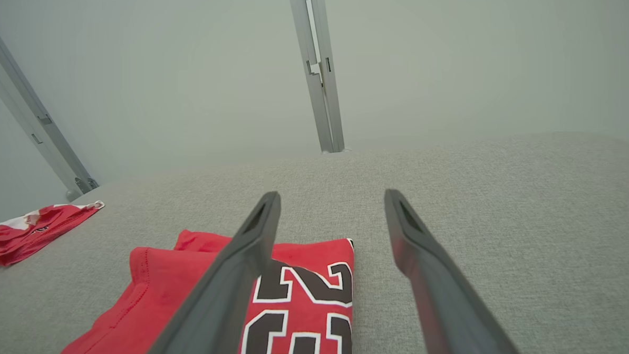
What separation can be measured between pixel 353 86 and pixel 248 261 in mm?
693

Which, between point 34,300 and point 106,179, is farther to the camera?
point 106,179

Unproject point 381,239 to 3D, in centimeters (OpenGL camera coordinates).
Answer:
(7.0, -6.5, -26.7)

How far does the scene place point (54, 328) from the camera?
257 millimetres

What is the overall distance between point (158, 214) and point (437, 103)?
2.245 ft

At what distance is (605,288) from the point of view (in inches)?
7.19

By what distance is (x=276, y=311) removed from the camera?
0.185m

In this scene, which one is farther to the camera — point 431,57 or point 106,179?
point 106,179

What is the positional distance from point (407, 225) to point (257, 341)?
5.69 inches

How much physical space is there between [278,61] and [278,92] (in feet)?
0.274

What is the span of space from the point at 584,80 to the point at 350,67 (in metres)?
0.577

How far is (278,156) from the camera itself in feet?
2.804

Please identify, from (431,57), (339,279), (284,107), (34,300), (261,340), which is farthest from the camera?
(284,107)

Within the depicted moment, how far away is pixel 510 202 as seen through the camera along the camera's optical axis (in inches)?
10.94

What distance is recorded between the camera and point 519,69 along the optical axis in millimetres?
608

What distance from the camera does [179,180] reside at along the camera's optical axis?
507 mm

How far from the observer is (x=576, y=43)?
55.7cm

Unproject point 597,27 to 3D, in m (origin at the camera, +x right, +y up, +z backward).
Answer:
(0.644, 0.341, -0.534)

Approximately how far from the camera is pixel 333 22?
0.637 meters

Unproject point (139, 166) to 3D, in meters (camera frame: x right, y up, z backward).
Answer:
(-0.664, 0.040, -0.991)

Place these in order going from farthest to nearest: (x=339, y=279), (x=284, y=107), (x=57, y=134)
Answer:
(x=57, y=134), (x=284, y=107), (x=339, y=279)

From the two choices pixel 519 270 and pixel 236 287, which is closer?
pixel 236 287

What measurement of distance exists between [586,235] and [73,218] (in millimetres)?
695
